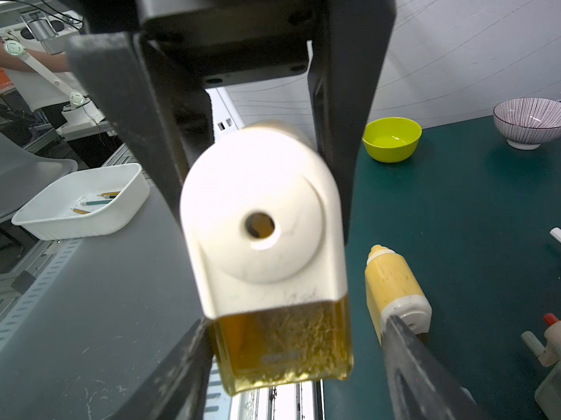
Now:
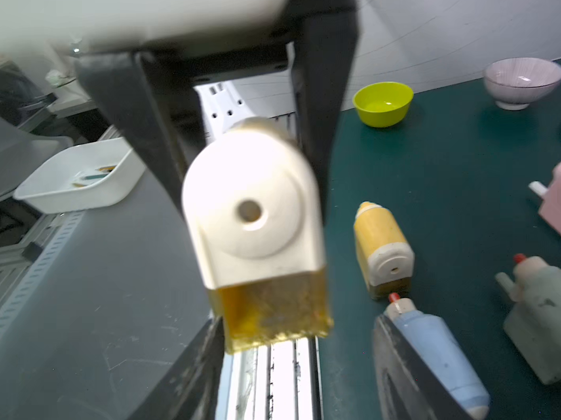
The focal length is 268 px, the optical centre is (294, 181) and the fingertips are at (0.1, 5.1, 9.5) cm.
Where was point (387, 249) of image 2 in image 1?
[403, 303]
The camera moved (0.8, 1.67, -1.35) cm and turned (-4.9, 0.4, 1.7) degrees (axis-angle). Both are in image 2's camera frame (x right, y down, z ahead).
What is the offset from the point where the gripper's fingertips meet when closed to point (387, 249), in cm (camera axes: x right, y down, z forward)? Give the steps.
In image 1: (403, 303)
Lens distortion: small, but non-square pixels can throw off triangulation
Depth by eye ≈ 26.8 cm
Right of the camera ≈ 9.3 cm
Down from the camera ≈ 6.4 cm
From the fingertips = (right, down, depth) - fingertips = (9.3, 6.4, 26.8) - (0.1, 5.1, 9.5) = (9.2, 1.3, 17.3) cm
Would the fingertips close on that exact spot? no
